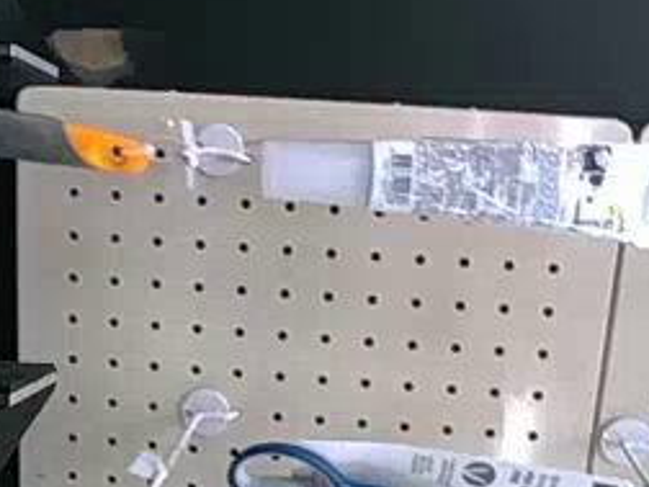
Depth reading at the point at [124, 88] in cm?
about 37.9 cm
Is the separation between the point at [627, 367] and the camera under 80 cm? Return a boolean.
true
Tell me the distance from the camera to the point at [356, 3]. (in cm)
about 36.6 cm
